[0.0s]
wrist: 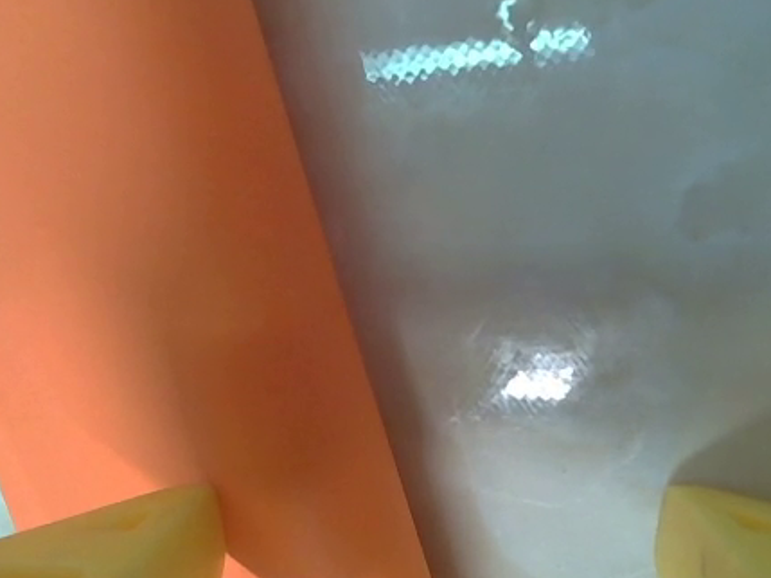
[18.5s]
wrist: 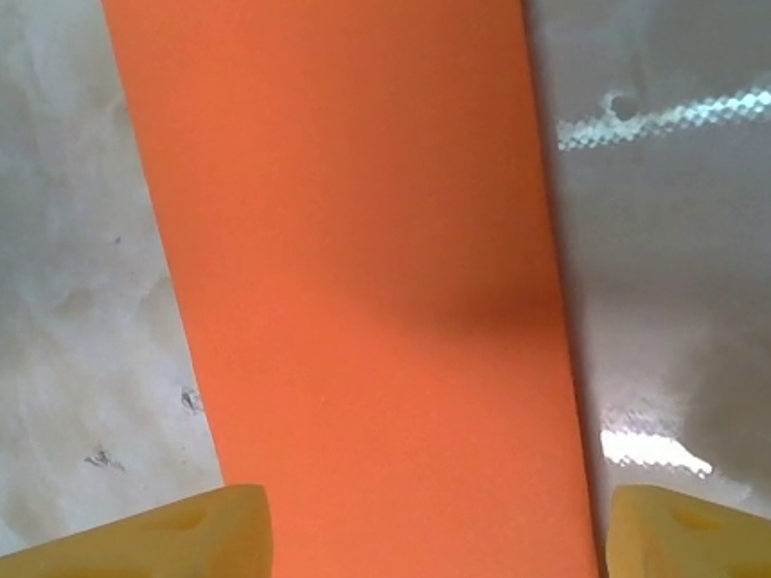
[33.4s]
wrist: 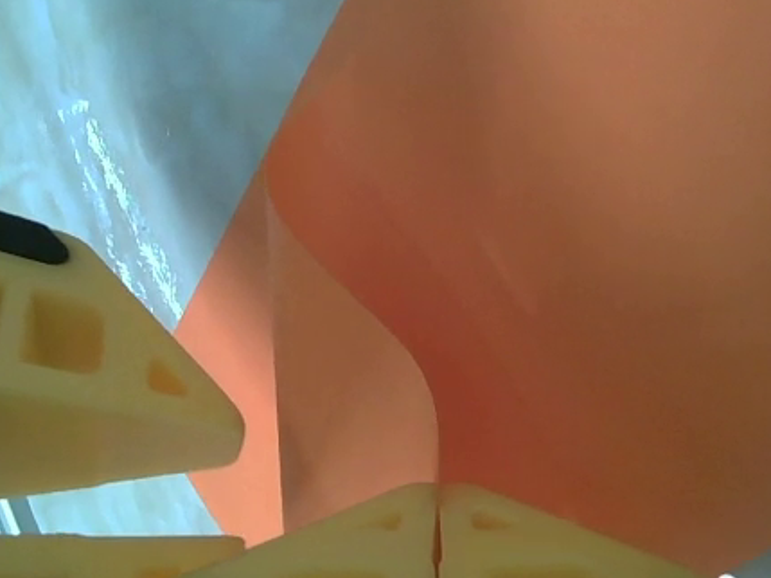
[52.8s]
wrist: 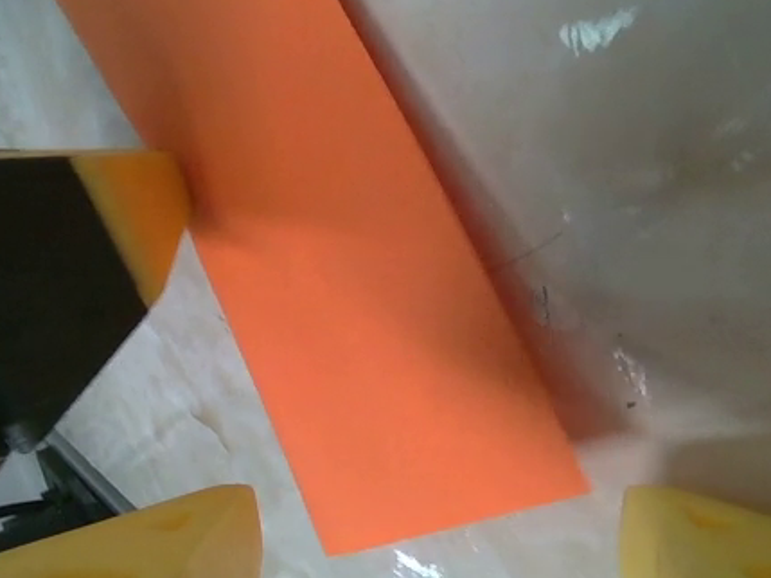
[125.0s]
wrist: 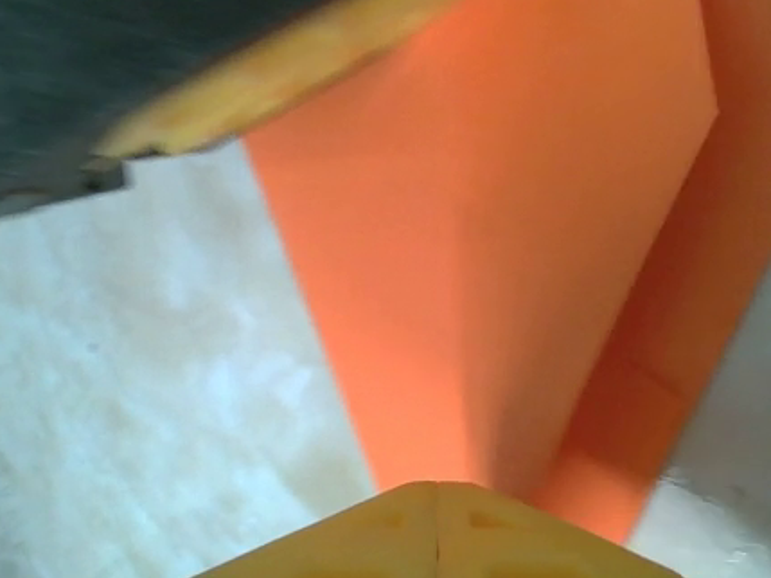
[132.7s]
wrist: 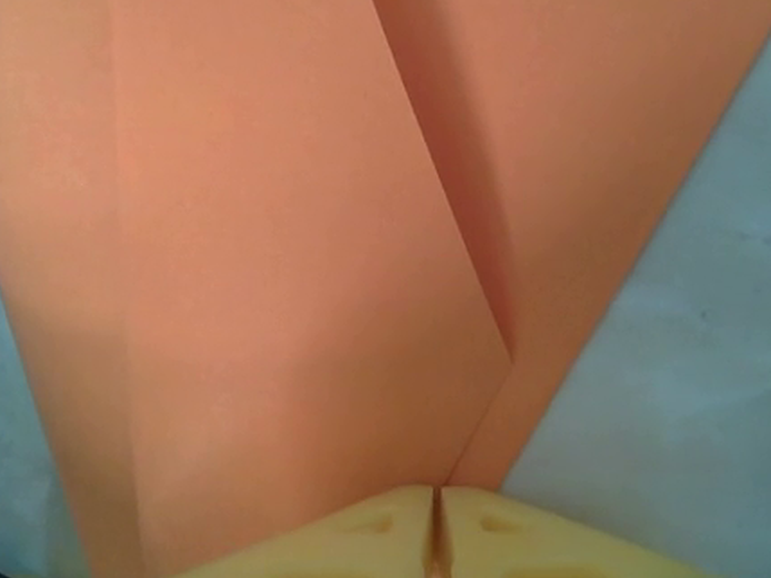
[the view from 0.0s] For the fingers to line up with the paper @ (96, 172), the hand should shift 0.041 m to the left.
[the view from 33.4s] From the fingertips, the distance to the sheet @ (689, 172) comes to 0.054 m.
